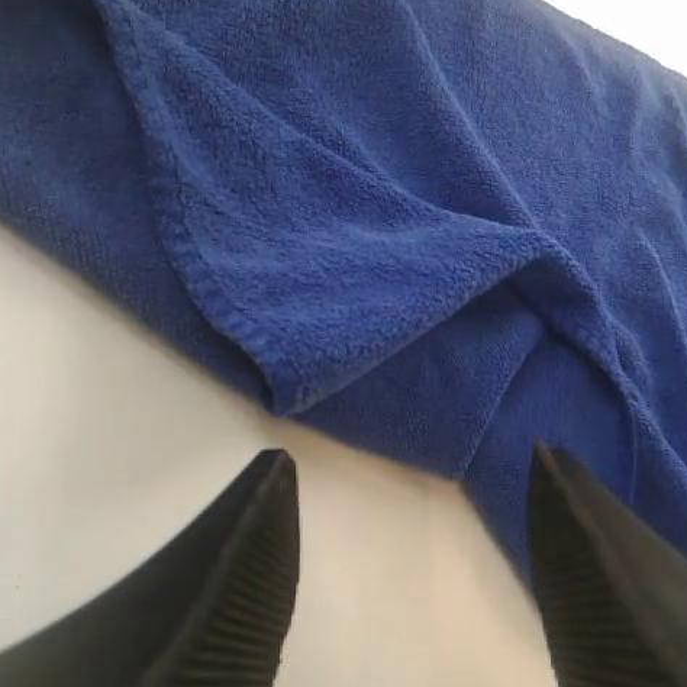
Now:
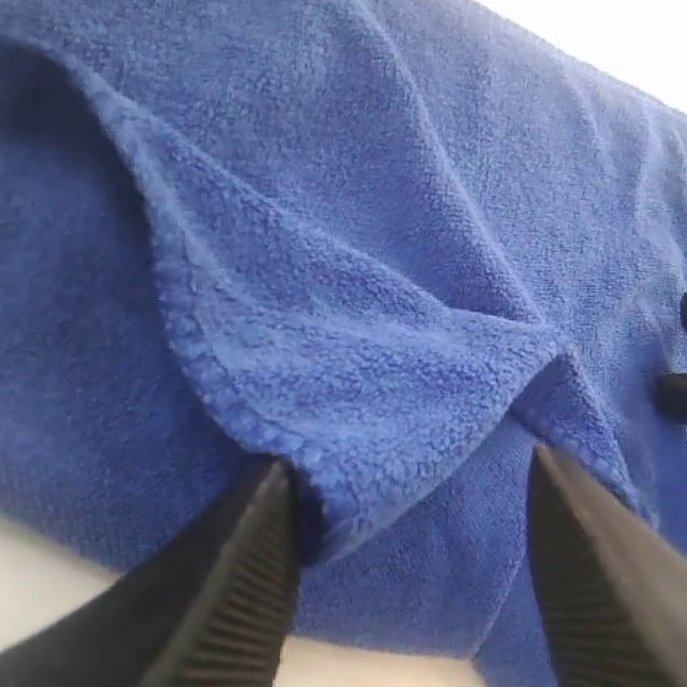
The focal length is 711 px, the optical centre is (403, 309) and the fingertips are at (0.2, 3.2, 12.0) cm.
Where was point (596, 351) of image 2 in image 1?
[592, 263]
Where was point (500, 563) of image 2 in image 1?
[485, 388]
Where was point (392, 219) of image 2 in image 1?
[395, 122]
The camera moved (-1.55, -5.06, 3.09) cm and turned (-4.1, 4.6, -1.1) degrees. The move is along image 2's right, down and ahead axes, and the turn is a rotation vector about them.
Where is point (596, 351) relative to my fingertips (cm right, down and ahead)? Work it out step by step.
Same point in image 1: (592, 263)
Lens distortion: small
Without the rotation = (592, 263) rotated by (4.1, -4.6, 1.1) degrees = (534, 216)
Disparity in y = 216 - 351 = -135 px
Pixels from centre = 216 - 309 = -93 px
Depth = (focal length × move down - pixels from centre × move ahead) / disparity = (711 × (-5.06) - (-93) × 3.09) / (-135) = (-3597.66 - (-287.37)) / (-135) = -3310.29 / (-135) = 24.5 cm
Right of the camera = (x - centre x) × depth / focal length = (596 - 403) × 24.5 / 711 = 6.7 cm
Down from the camera = (y - centre y) × depth / focal length = (351 - 309) × 24.5 / 711 = 1.4 cm
Offset = (right, down, depth) - fingertips = (6.7, 1.4, 24.5) - (0.2, 3.2, 12.0) = (6.5, -1.8, 12.5) cm
Between the fingers? no
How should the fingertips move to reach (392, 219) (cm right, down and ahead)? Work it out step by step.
Same point in image 1: (395, 122)
Lens distortion: small
Without the rotation = (395, 122) rotated by (4.1, -4.6, 1.1) degrees = (341, 65)
Disparity in y = 65 - 219 = -154 px
Pixels from centre = 65 - 309 = -244 px
Depth = (focal length × move down - pixels from centre × move ahead) / disparity = (711 × (-5.06) - (-244) × 3.09) / (-154) = (-3597.66 - (-753.96)) / (-154) = -2843.7 / (-154) = 18.5 cm
Right of the camera = (x - centre x) × depth / focal length = (392 - 403) × 18.5 / 711 = -0.3 cm
Down from the camera = (y - centre y) × depth / focal length = (219 - 309) × 18.5 / 711 = -2.3 cm
Offset = (right, down, depth) - fingertips = (-0.3, -2.3, 18.5) - (0.2, 3.2, 12.0) = (-0.5, -5.5, 6.5) cm
Between the fingers? no
